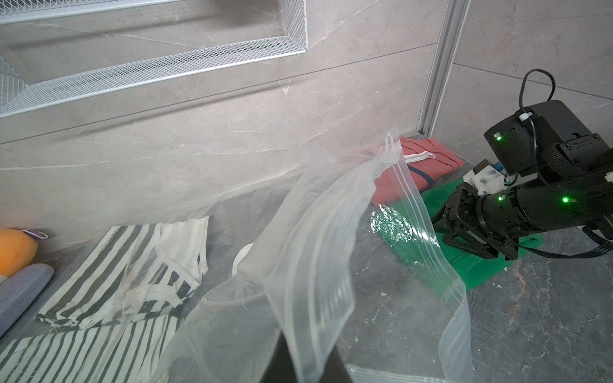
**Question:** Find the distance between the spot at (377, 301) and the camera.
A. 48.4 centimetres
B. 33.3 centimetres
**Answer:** B

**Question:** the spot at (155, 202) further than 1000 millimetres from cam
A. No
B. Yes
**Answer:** A

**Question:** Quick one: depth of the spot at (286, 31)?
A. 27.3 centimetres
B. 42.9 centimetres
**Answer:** B

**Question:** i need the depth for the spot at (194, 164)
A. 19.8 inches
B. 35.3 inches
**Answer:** A

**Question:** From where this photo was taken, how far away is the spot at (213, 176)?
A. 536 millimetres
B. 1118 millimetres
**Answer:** A

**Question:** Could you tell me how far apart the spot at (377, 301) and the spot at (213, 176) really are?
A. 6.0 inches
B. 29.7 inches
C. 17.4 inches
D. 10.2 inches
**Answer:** C

